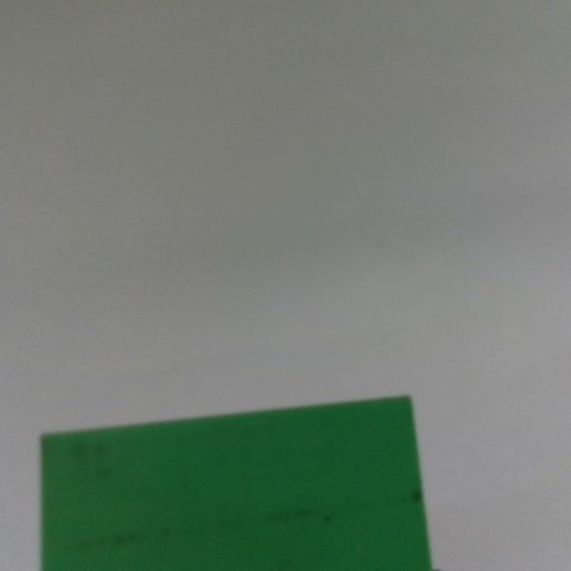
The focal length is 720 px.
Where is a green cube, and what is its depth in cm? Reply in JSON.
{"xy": [230, 487], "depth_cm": 10.5}
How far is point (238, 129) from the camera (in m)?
0.323
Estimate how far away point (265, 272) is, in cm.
31.2
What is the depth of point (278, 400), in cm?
30.1
